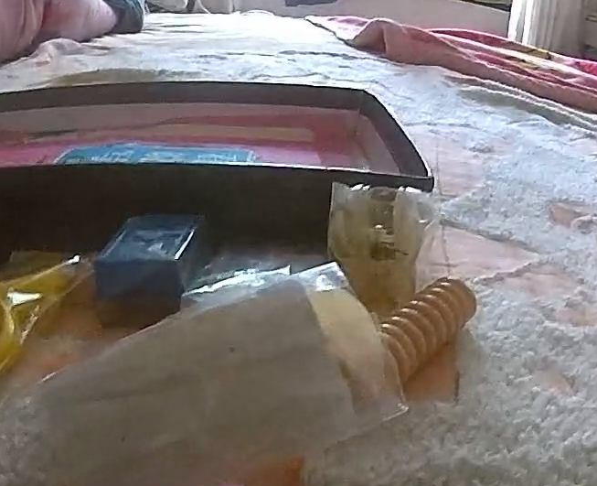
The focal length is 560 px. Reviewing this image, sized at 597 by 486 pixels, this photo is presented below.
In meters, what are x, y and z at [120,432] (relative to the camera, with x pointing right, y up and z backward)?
(-0.040, -0.042, -0.116)

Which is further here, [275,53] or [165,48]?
[165,48]

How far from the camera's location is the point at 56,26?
93.6 centimetres

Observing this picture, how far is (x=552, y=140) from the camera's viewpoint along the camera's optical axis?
541mm

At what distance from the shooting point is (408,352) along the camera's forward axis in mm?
153

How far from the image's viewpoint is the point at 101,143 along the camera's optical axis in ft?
1.218

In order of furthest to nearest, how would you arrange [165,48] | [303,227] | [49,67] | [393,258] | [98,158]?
[165,48] → [49,67] → [98,158] → [303,227] → [393,258]

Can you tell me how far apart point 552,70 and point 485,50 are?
0.635ft

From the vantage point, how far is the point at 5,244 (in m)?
0.212

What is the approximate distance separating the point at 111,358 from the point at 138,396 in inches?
0.48

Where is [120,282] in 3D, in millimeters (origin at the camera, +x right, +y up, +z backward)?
(-56, -11, -170)

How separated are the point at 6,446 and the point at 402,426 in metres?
0.103

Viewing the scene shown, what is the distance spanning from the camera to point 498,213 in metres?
0.319

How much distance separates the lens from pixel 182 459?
0.114 meters

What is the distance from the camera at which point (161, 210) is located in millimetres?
218

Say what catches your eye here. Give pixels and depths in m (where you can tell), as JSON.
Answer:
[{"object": "spiral hair tie", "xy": [430, 321]}, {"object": "blue box", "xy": [151, 257], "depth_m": 0.168}, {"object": "clear packet", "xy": [210, 385]}, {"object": "shallow dark tray", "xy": [128, 147], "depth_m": 0.353}]

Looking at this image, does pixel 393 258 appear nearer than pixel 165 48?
Yes

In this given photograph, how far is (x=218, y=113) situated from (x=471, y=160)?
0.635ft
